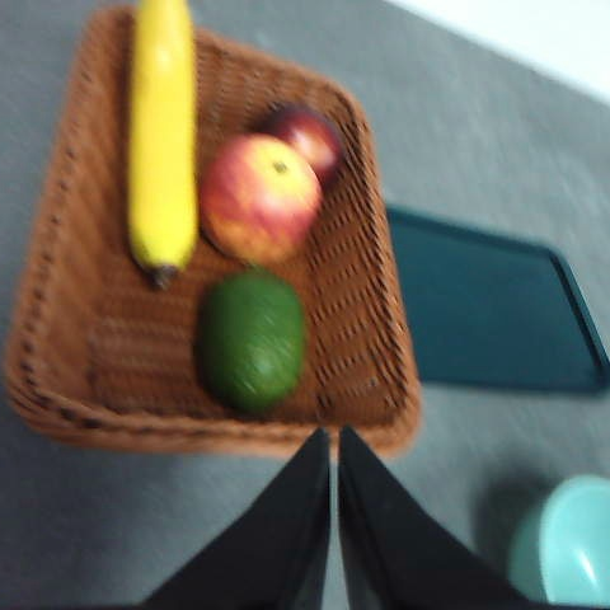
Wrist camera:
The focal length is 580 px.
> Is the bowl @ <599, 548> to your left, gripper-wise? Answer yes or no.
no
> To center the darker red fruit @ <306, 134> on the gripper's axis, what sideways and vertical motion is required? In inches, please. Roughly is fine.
left 1 / up 2
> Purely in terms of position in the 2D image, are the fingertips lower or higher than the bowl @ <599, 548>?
higher
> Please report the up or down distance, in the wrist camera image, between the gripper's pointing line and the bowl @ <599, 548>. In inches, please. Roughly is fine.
down 8
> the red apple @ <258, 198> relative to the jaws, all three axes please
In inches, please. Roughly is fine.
left 2 / up 1 / forward 9
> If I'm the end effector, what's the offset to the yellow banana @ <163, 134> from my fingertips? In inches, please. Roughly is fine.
left 4 / up 2 / forward 9
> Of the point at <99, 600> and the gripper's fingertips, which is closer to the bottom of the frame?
the point at <99, 600>
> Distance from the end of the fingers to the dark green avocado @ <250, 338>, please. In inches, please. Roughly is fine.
7
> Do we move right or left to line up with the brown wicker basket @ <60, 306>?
left
